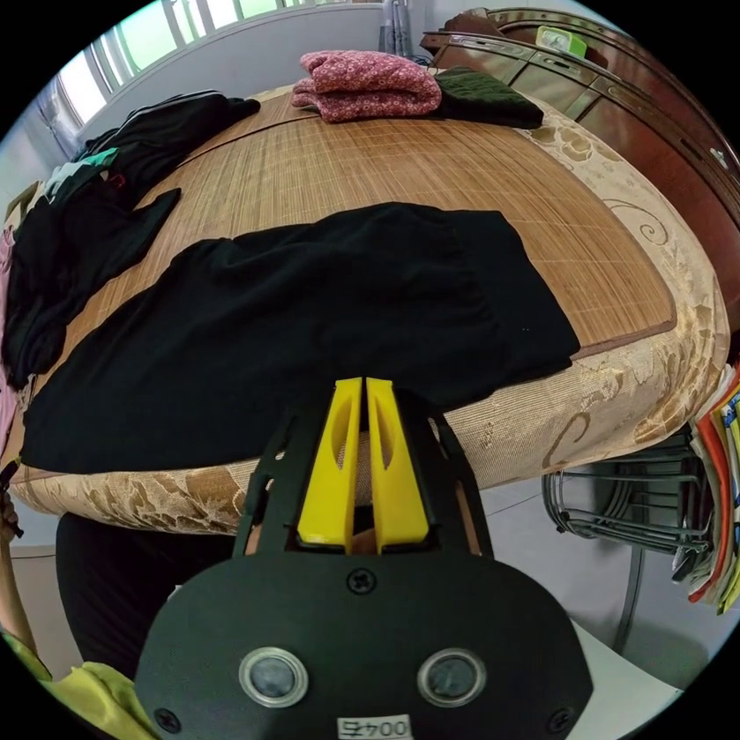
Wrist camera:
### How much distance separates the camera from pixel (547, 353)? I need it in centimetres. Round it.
About 21 cm.

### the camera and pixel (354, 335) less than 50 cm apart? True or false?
True

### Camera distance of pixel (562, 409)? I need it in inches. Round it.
Estimated at 8 in.

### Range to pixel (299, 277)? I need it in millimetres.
239 mm.

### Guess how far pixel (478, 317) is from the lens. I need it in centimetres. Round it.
That's 22 cm.

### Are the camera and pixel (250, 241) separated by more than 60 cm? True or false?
False

